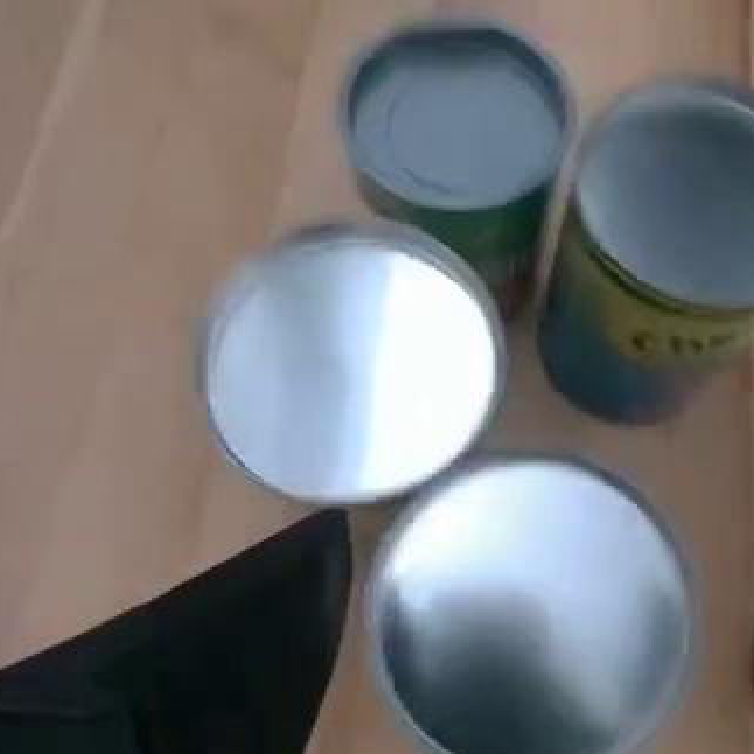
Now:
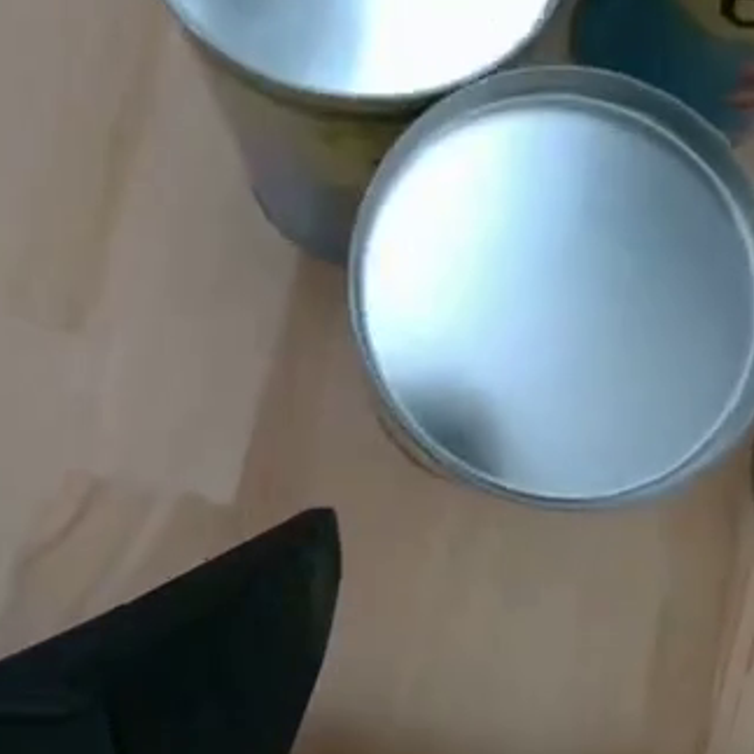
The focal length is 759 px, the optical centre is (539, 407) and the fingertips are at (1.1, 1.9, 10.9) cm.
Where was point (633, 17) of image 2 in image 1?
[584, 348]
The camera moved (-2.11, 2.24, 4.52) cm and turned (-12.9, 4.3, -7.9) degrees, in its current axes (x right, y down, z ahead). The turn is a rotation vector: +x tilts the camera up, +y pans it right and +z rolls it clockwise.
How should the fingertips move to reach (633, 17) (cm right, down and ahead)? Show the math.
Match in image 1: (584, 348)
Lens distortion: small
Without the rotation = (584, 348) rotated by (12.9, -4.3, 7.9) degrees = (548, 174)
Disparity in y = 174 - 17 = 157 px
Pixels from centre = 174 - 407 = -233 px
Depth = (focal length · move down - pixels from centre · move ahead) / disparity = (759 · 2.24 - (-233) · 4.52) / 157 = (1700.16 - (-1053.16)) / 157 = 2753.32 / 157 = 17.5 cm
Right of the camera = (x - centre x) · depth / focal length = (633 - 539) · 17.5 / 759 = 2.2 cm
Down from the camera = (y - centre y) · depth / focal length = (17 - 407) · 17.5 / 759 = -9.0 cm
Offset = (right, down, depth) - fingertips = (2.2, -9.0, 17.5) - (1.1, 1.9, 10.9) = (1.1, -10.9, 6.6) cm
Would the fingertips close on that exact spot? no
